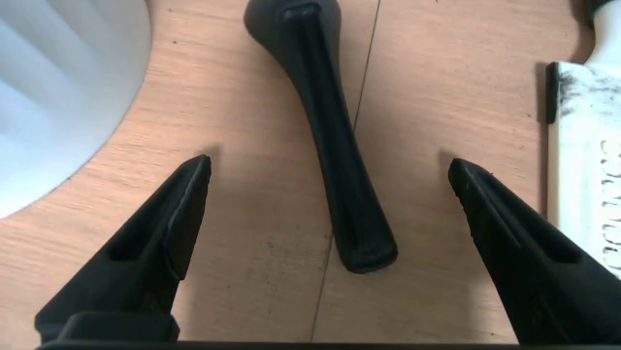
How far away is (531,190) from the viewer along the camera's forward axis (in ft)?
0.462

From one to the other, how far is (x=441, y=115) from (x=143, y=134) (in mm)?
139

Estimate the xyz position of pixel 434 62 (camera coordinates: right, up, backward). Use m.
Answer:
(0.061, 0.053, -0.153)

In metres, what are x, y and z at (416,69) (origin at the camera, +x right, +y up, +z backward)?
(0.052, 0.050, -0.152)

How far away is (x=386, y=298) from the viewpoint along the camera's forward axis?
132 mm

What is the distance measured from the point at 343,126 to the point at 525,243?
0.258 feet

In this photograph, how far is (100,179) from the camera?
14.4 cm

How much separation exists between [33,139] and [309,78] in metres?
0.108

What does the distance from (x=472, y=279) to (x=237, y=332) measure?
0.328ft

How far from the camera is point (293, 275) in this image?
0.134m

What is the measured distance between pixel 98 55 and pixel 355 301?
143 millimetres

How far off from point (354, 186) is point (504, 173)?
0.070m

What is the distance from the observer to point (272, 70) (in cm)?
15.3

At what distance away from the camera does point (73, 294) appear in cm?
6.5

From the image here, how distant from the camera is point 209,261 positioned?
0.444 feet

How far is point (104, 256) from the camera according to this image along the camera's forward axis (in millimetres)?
72

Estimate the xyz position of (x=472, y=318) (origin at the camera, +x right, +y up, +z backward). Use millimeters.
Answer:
(67, -60, -129)

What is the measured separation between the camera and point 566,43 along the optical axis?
0.154m
